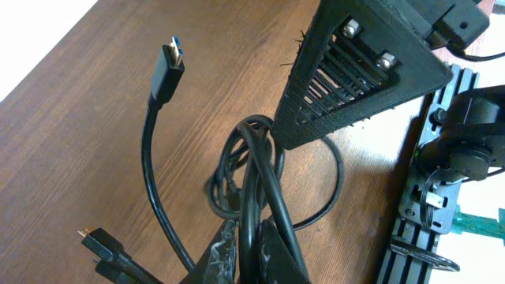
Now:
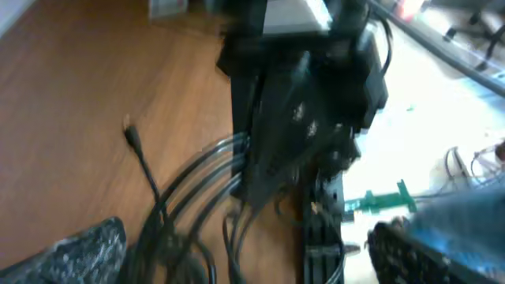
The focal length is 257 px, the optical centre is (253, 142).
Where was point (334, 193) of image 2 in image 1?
[444, 199]
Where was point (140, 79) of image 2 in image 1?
[257, 17]
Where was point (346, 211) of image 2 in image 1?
[452, 221]
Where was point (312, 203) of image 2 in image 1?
[414, 200]
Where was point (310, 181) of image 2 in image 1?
[419, 175]
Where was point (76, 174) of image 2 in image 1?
[183, 97]
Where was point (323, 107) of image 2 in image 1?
moved
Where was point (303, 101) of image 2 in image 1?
moved
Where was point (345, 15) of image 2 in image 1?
moved
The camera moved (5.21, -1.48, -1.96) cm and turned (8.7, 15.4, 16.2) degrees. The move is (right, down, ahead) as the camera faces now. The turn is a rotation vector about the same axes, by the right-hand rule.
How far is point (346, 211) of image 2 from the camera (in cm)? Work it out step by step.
Match in image 1: (452, 221)
Lens distortion: small
Corrected for the turn = (452, 221) rotated by (-8.7, -15.4, -16.2) degrees = (381, 205)
Disparity in x = 381 - 346 = 35 px
Pixels from centre = 381 - 253 = 128 px
Depth = (focal length * move right - pixels from centre * move ahead) / disparity = (257 * 5.21 - 128 * (-1.96)) / 35 = (1338.97 - (-250.88)) / 35 = 1589.85 / 35 = 45.4 cm
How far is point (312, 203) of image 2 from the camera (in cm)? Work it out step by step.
Match in image 1: (414, 200)
Lens distortion: small
Corrected for the turn = (414, 200) rotated by (-8.7, -15.4, -16.2) degrees = (347, 198)
Disparity in x = 347 - 312 = 35 px
Pixels from centre = 347 - 253 = 94 px
Depth = (focal length * move right - pixels from centre * move ahead) / disparity = (257 * 5.21 - 94 * (-1.96)) / 35 = (1338.97 - (-184.24)) / 35 = 1523.21 / 35 = 43.5 cm
